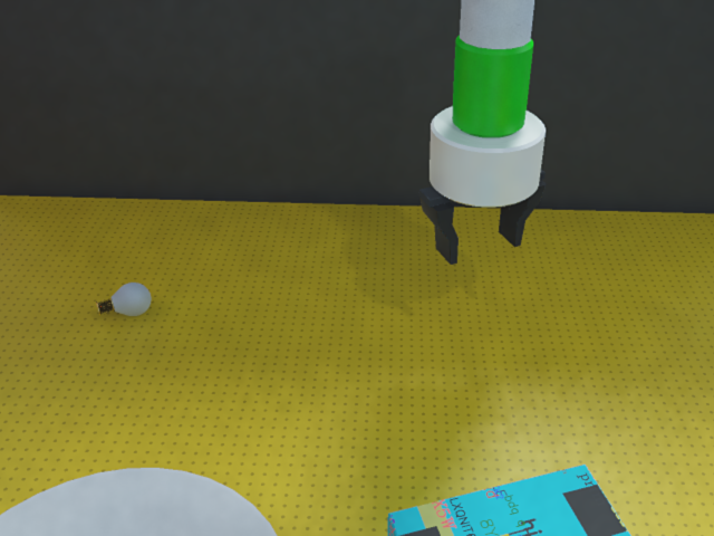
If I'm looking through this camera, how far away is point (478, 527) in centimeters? 38.6 cm.
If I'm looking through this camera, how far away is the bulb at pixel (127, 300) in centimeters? 61.2 cm.
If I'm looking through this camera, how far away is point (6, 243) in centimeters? 71.8 cm.
